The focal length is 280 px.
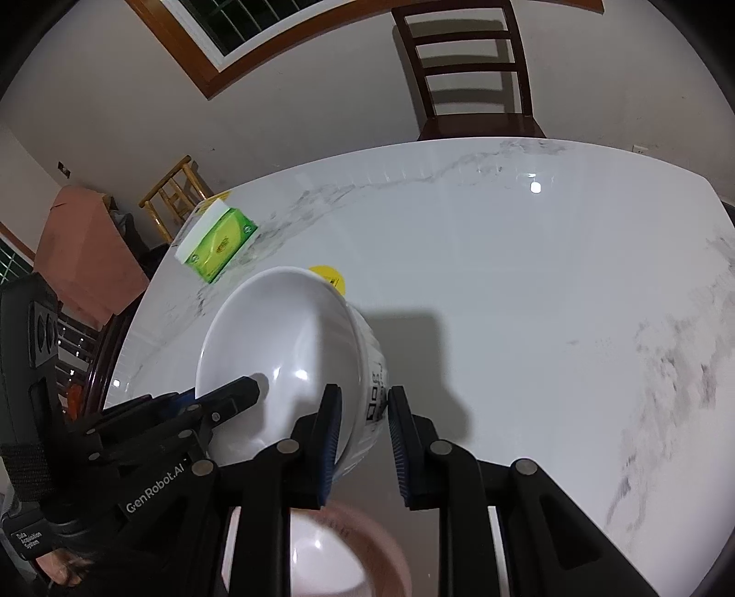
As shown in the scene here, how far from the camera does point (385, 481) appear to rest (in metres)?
0.212

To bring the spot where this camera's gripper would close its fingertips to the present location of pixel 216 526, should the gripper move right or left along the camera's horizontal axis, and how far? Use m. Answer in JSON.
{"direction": "left", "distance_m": 0.039}

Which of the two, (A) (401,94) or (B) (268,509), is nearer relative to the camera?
(B) (268,509)

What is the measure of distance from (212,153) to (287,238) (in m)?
1.174

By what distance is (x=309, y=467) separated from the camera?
0.074 metres

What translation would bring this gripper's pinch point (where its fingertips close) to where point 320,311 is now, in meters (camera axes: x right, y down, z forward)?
(-0.026, -0.040, 0.039)

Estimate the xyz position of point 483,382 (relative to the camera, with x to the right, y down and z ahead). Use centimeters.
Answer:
(10.2, 5.5, 22.0)

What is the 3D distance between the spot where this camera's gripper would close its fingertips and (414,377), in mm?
126

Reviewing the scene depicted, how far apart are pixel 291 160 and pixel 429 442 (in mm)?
1322

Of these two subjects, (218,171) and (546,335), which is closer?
(546,335)

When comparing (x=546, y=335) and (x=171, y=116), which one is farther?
(x=171, y=116)

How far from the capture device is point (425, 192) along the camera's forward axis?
1.146ft

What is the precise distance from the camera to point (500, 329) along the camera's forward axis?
0.766 ft

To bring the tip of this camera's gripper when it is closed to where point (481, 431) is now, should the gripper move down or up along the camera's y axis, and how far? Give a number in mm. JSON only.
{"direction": "down", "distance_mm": 56}

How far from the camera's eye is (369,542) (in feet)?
0.618

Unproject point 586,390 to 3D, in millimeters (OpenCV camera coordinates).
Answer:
(187, 61, 177)

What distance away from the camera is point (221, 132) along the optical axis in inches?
38.93

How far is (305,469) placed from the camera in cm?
7.3

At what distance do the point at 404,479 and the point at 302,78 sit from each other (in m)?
1.158

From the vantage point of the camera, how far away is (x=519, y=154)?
0.320m

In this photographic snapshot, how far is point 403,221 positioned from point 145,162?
1807mm

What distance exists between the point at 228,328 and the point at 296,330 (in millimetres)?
44

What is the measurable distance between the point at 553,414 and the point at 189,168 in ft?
5.345

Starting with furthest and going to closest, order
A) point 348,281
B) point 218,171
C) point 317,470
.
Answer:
point 218,171, point 348,281, point 317,470

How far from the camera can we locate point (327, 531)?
205mm

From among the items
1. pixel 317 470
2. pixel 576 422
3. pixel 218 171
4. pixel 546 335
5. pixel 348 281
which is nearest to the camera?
pixel 317 470

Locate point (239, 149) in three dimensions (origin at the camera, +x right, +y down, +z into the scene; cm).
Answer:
(-58.5, -79.6, 107.4)
